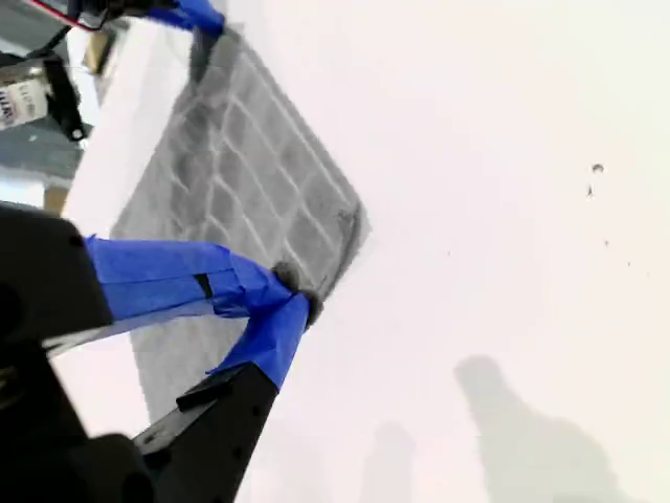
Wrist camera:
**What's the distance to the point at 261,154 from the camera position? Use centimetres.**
32.3

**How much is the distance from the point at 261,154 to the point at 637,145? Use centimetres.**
22.6

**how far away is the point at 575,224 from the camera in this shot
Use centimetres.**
17.2

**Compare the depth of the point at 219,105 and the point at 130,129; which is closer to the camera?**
point at 219,105

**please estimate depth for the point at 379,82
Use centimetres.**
24.9

